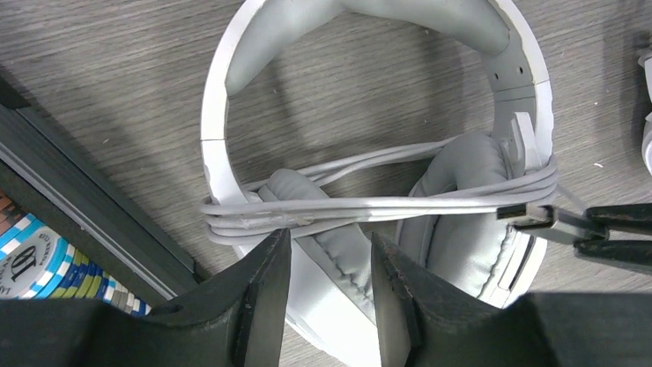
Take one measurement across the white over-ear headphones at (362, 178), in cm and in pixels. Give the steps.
Physical size ≈ 15.2 cm
Edges: (207, 178), (557, 178)
Apparent size = 557 − 207 = 350 px
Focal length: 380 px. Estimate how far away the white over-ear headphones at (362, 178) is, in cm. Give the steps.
Depth = focal length × physical size / apparent size = 380 × 15.2 / 350 = 16.5 cm
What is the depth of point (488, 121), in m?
0.256
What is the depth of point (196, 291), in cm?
8.6
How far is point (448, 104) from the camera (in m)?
0.245
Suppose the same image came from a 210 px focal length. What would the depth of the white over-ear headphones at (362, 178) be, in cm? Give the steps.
Depth = focal length × physical size / apparent size = 210 × 15.2 / 350 = 9.1 cm
